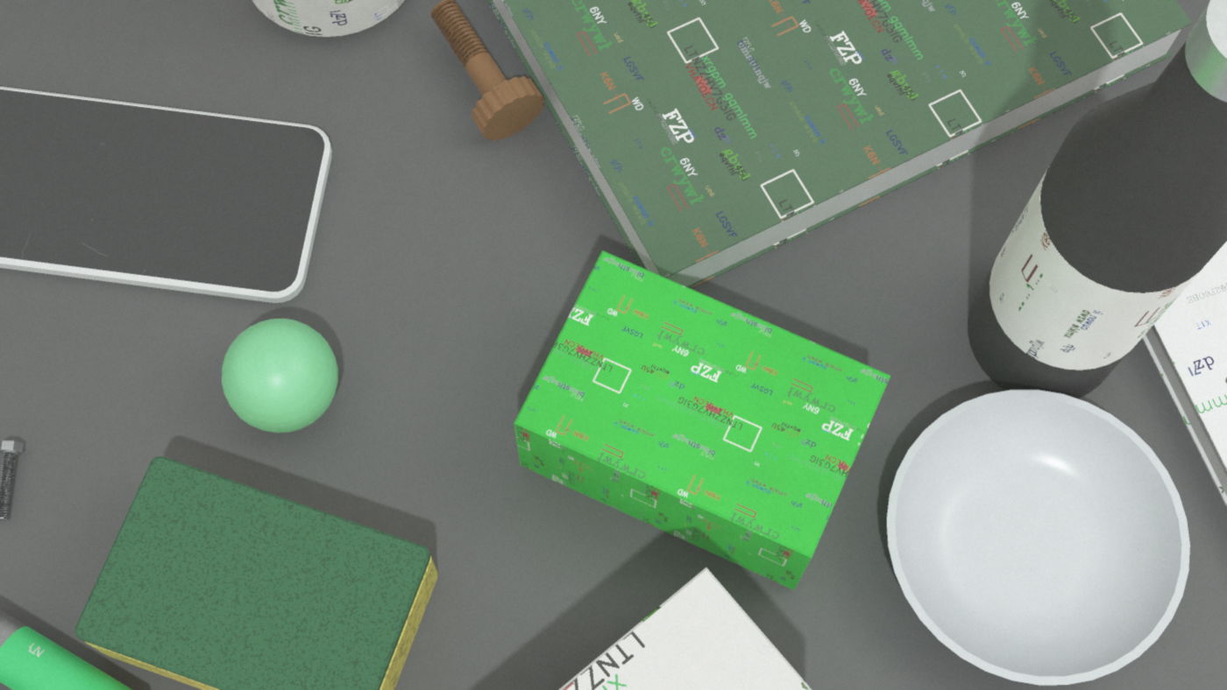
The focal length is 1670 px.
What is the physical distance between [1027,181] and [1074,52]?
0.054m

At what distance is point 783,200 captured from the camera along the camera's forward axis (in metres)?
0.648

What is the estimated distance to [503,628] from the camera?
61.7 centimetres

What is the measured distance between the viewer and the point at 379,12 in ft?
2.269

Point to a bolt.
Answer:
(498, 93)

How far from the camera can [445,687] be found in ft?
1.998

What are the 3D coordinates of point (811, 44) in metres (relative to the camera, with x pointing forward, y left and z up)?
(0.672, -0.079, 0.121)

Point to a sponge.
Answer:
(254, 589)

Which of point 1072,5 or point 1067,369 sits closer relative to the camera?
point 1067,369

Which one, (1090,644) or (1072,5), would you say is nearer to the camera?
(1090,644)

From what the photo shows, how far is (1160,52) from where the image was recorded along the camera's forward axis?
0.697m

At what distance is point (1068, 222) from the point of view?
0.529 m

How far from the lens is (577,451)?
584mm

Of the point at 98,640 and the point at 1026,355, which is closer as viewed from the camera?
the point at 98,640

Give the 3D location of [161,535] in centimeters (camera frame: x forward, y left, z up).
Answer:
(59.0, 15.9, -6.7)

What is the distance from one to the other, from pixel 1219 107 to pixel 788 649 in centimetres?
25.8

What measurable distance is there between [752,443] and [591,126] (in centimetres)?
15.2

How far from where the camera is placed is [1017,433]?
63.3 centimetres

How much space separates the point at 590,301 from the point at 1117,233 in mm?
186
